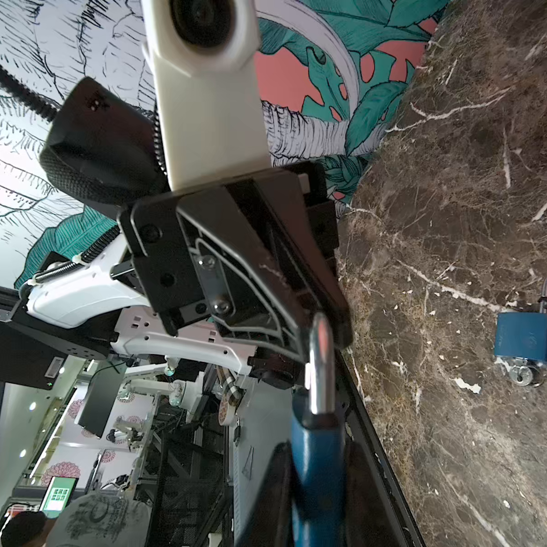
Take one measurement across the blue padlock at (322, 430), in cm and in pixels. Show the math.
Real span ≈ 1.3 cm
Opposite edges: (290, 431), (343, 430)
Apparent span = √((343 − 290)² + (431 − 430)²) = 53 px
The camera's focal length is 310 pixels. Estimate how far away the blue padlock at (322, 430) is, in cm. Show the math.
Depth = focal length × real span / apparent span = 310 × 1.3 / 53 = 7.6 cm
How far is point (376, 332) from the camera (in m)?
0.472
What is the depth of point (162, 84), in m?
0.114
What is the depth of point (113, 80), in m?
0.546
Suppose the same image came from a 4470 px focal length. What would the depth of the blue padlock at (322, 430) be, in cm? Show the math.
Depth = focal length × real span / apparent span = 4470 × 1.3 / 53 = 109.6 cm
